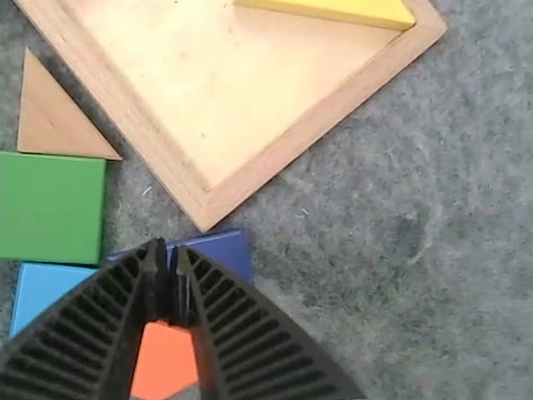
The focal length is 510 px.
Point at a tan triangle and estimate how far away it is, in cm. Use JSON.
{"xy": [56, 116], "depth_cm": 18.3}
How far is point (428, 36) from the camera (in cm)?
20.5
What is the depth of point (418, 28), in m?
0.205
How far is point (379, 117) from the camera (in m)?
0.207
